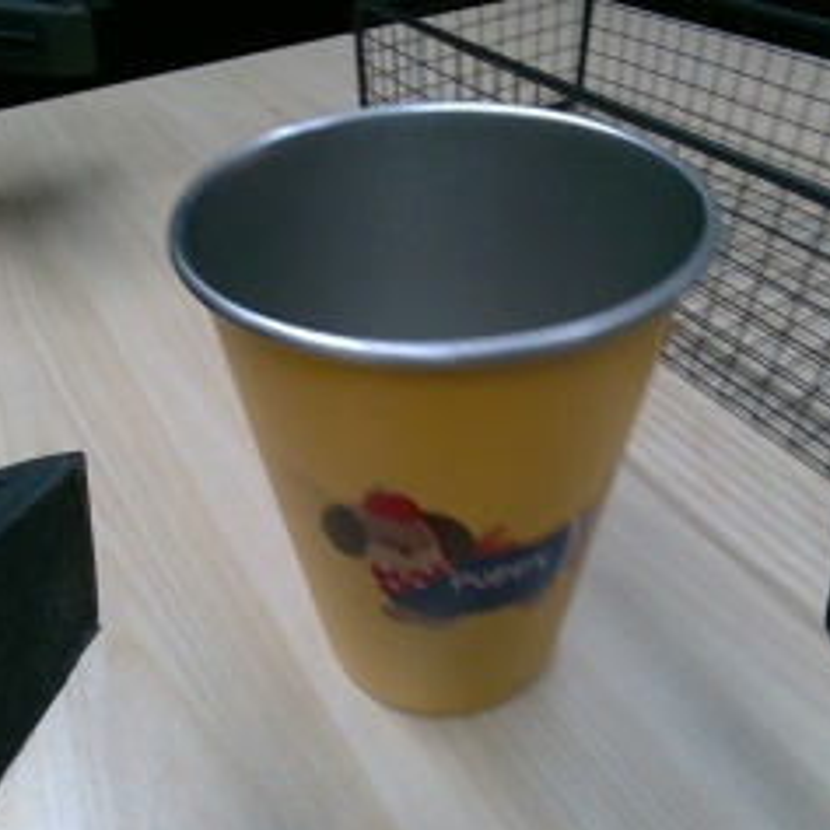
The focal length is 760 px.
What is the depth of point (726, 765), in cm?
16.2
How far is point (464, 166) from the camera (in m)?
0.158
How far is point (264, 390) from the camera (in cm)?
11.0
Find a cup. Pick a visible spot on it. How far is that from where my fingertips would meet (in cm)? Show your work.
Where the fingertips would meet: at (443, 478), depth ≈ 11.2 cm
Cup: at (439, 253), depth ≈ 16.9 cm
Forward = object depth − fingertip depth = 16.9 − 11.2 = 5.7 cm
Right of the fingertips ≈ 0.4 cm
Down from the fingertips ≈ -4.6 cm
Distance = √(forward² + right² + down²) = √(5.7² + 0.4² + (-4.6)²) = 7.3 cm
